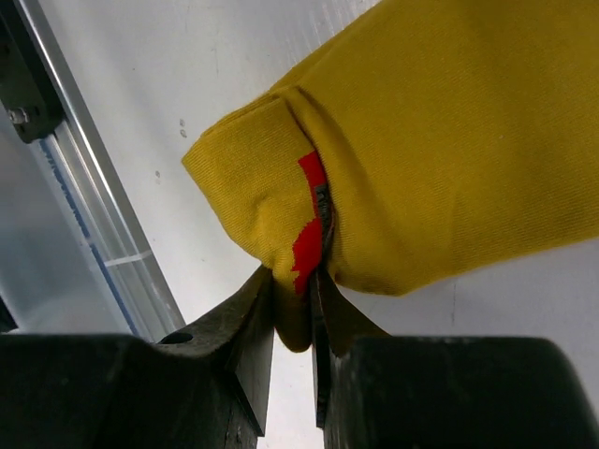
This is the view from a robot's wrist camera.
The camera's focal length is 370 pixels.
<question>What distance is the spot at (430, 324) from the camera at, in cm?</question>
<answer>13.7 centimetres</answer>
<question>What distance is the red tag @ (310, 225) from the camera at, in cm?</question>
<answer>12.2 centimetres</answer>
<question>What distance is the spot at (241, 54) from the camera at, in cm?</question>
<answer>14.2 centimetres</answer>
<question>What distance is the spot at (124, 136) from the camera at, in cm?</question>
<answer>21.3 centimetres</answer>
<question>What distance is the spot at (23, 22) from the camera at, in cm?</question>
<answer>22.7 centimetres</answer>
